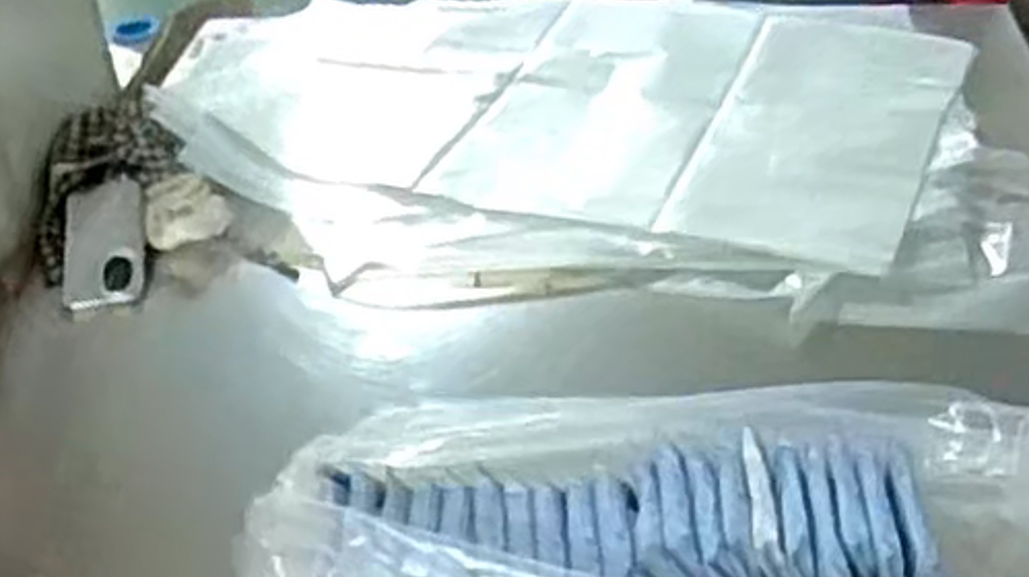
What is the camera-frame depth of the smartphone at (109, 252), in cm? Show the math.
Edge pixels: (105, 181), (110, 308)
Actual span parallel to the image plane ≈ 12.8 cm
Apparent span = sqrt((110 - 105)^2 + (308 - 181)^2) = 127 px
Focal length ≈ 1320 px
Depth = focal length * actual span / apparent span = 1320 * 12.8 / 127 = 133.0 cm
